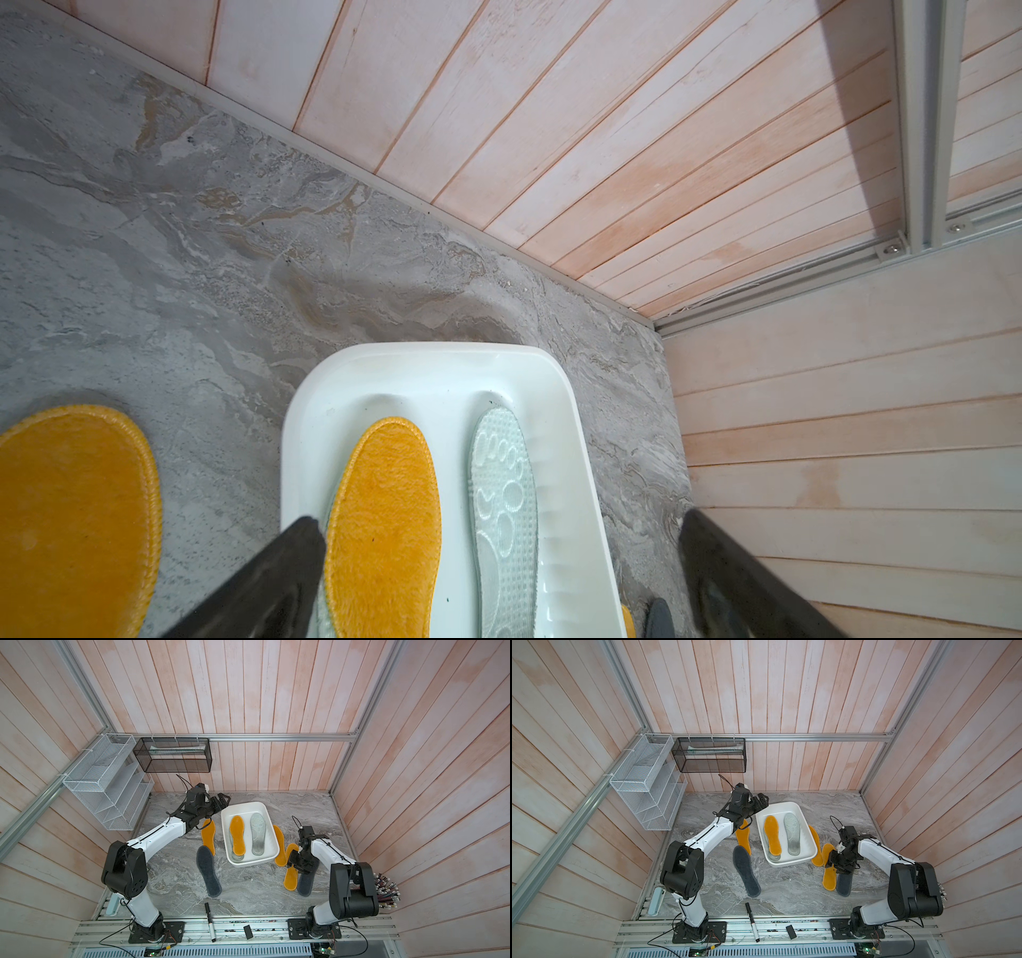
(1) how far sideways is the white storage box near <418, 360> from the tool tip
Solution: Left: 2.3 inches.
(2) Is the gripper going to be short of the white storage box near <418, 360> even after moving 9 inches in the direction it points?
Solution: No.
